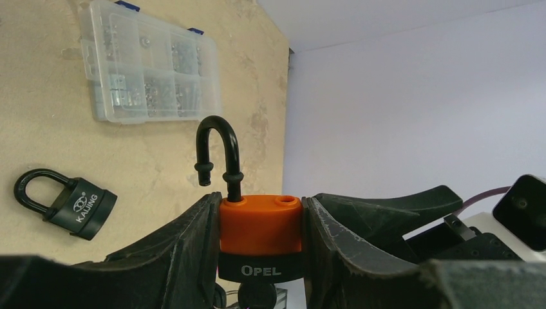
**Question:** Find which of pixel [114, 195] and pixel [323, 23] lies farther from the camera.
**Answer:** pixel [323, 23]

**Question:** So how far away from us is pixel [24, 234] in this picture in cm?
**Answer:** 27.1

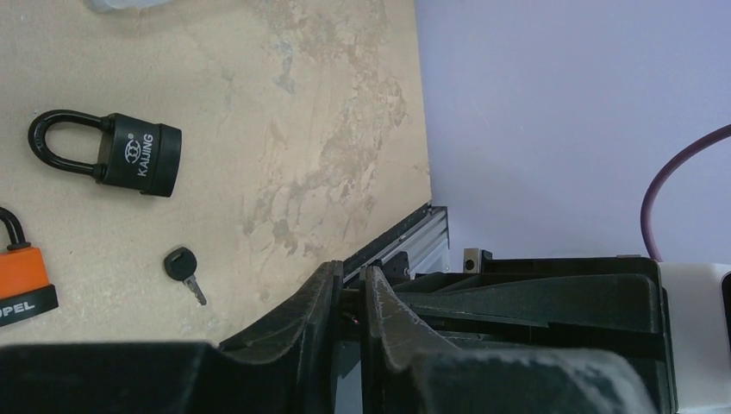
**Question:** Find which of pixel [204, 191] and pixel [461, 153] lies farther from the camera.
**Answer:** pixel [461, 153]

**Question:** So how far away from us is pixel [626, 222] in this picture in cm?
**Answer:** 62.0

